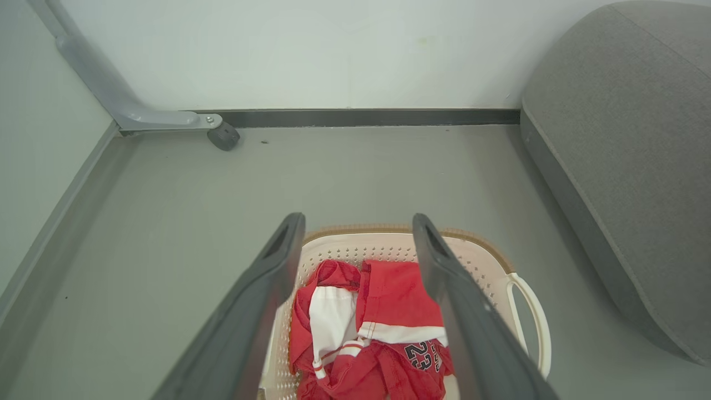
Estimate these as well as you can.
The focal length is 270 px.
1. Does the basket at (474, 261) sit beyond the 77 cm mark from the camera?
No.
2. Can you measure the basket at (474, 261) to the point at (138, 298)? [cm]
49.5 cm
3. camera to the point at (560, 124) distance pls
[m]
Roughly 0.493 m.
